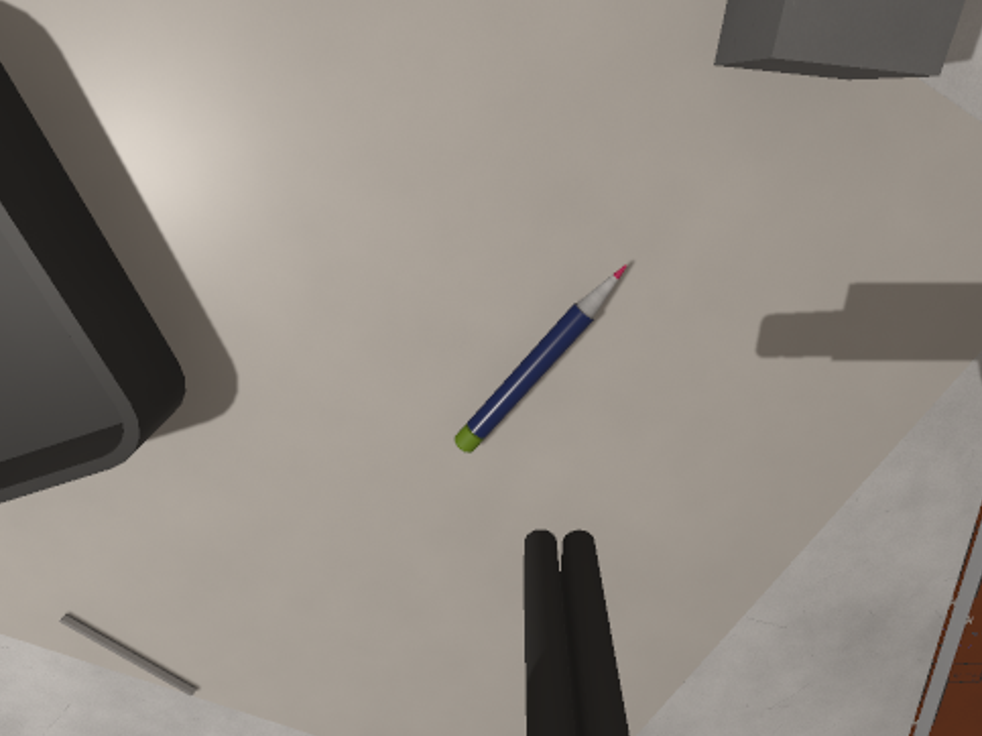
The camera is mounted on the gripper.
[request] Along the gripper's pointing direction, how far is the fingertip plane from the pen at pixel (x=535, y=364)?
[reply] 10.4 centimetres.
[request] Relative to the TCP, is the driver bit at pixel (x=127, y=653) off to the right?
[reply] No.
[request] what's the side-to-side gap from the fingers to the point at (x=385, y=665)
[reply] Left: 6.7 centimetres.
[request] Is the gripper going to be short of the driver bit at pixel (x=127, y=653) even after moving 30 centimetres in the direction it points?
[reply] No.
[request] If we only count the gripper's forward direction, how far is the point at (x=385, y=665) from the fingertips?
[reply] 11.0 centimetres.
